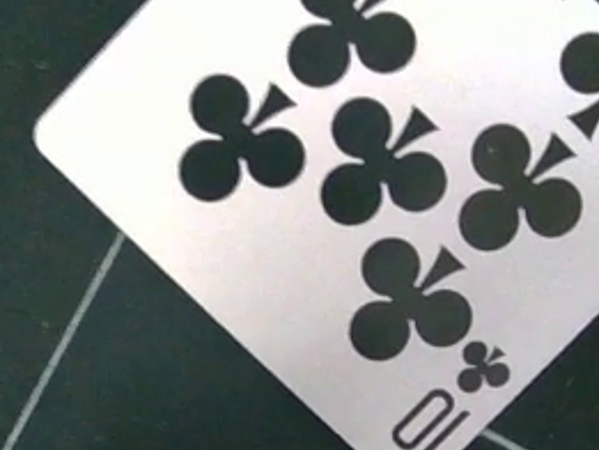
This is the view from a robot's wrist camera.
The depth of the spot at (138, 168) is 10.3 centimetres.
The camera is separated from the spot at (60, 136) by 10.2 centimetres.
The z-distance from the camera to the spot at (551, 189) is 10.7 centimetres.
In this image, the depth of the spot at (271, 430) is roughly 10.6 centimetres.
The estimated depth of the spot at (164, 136) from the camera is 10.3 centimetres.
